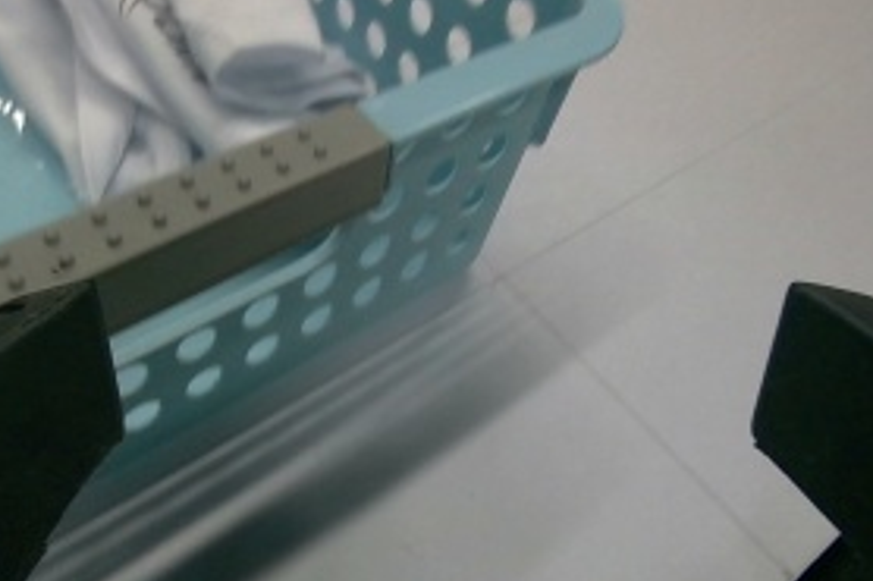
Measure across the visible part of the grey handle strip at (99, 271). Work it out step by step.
Real size ≈ 1.7 cm
Edges: (75, 212), (122, 328)
Size in pixels = sqrt((122 - 75)^2 + (328 - 212)^2) = 125 px
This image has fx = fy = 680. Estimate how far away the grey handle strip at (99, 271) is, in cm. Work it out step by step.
Distance = focal length * real size / size in pixels = 680 * 1.7 / 125 = 9.2 cm
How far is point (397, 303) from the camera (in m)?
0.179
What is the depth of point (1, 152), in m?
0.201
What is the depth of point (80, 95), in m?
0.191
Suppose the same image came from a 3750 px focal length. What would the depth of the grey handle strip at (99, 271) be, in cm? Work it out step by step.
Distance = focal length * real size / size in pixels = 3750 * 1.7 / 125 = 51.0 cm
